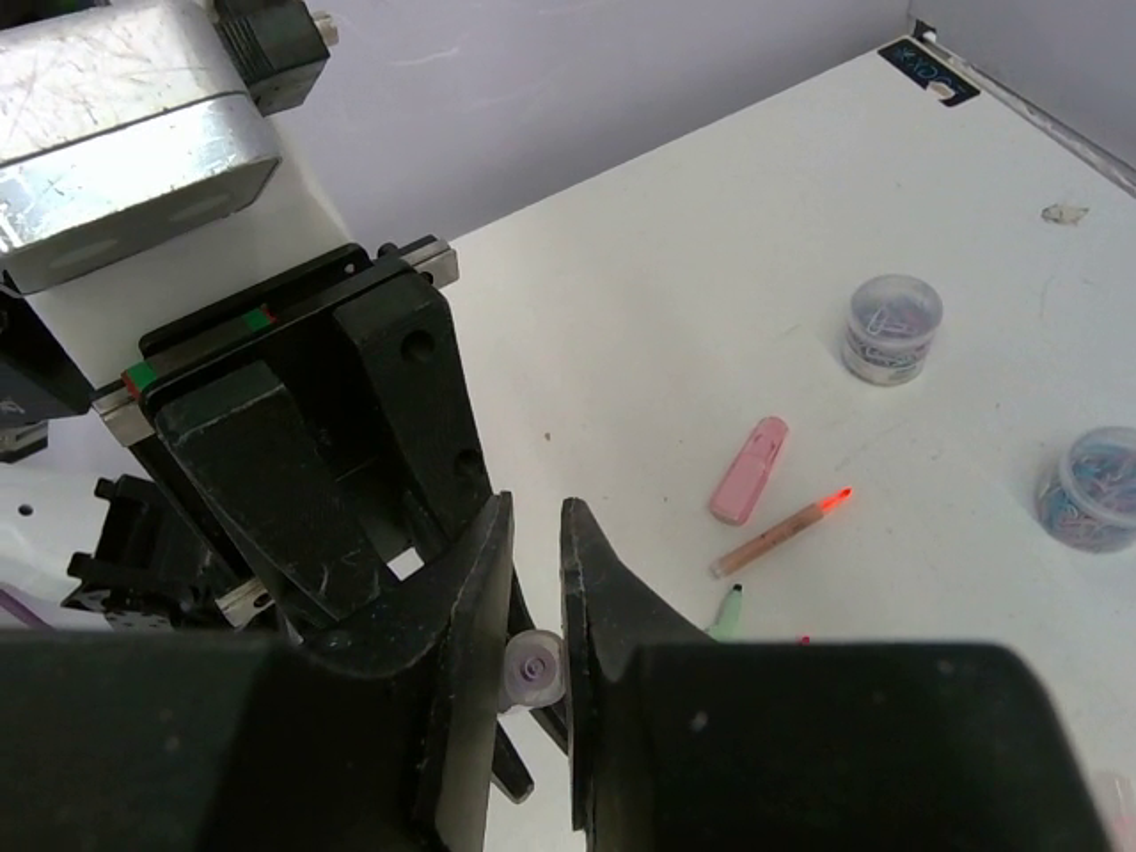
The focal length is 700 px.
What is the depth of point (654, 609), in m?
0.087
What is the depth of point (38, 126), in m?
0.084
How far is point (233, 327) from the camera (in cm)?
13.7
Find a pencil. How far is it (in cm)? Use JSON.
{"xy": [794, 524], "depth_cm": 45.5}
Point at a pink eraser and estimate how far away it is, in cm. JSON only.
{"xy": [735, 497], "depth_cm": 46.8}
